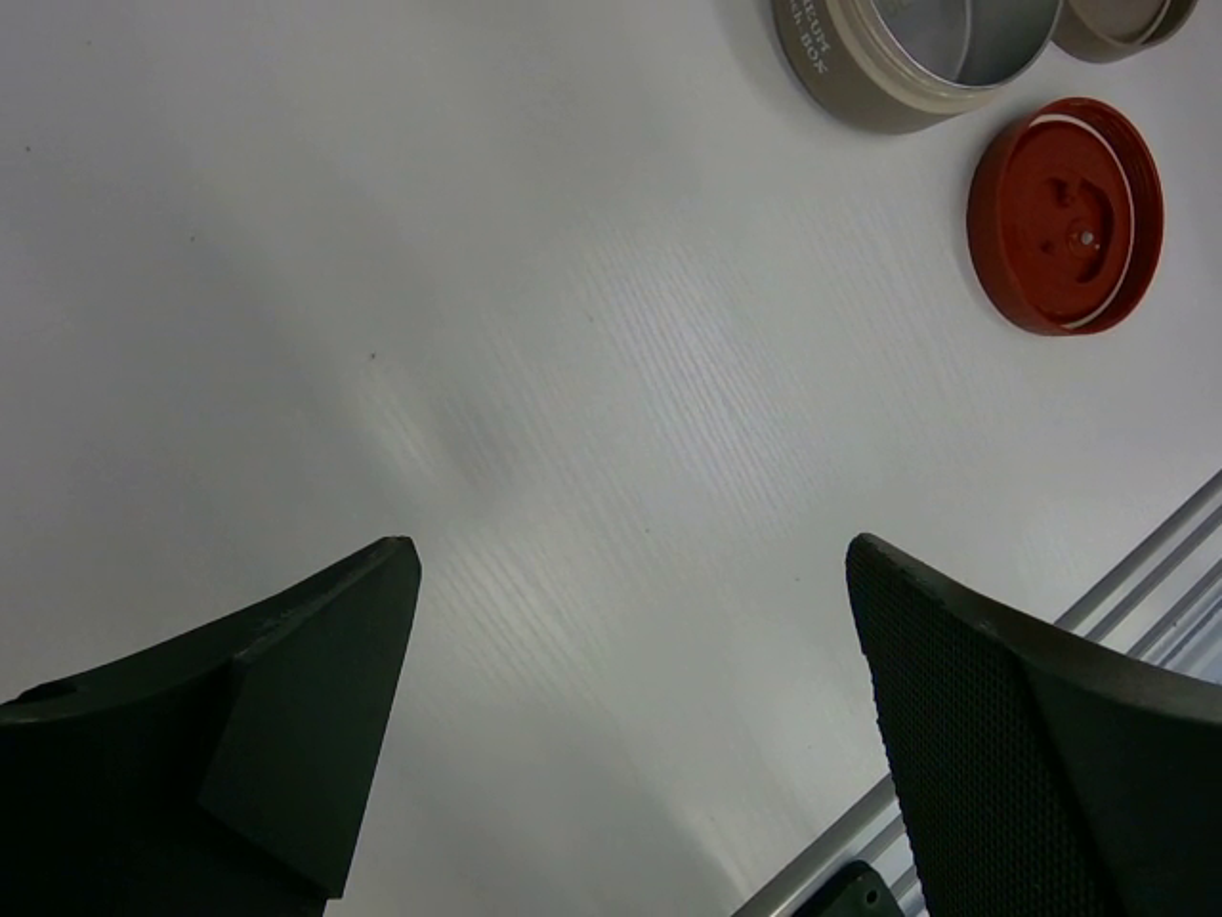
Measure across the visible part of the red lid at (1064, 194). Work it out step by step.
Physical span ≈ 11.6 cm
Edge pixels: (1058, 101), (1073, 334)
Apparent span = √((1073 − 1058)² + (334 − 101)²) = 233 px
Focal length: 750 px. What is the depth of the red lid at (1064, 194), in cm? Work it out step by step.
Distance from the camera = focal length × physical span ÷ apparent span = 750 × 11.6 ÷ 233 = 37.3 cm
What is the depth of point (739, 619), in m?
0.34
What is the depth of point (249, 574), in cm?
26.5
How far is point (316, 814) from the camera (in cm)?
10.4
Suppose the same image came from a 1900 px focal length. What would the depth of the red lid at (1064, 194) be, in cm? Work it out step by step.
Distance from the camera = focal length × physical span ÷ apparent span = 1900 × 11.6 ÷ 233 = 94.6 cm
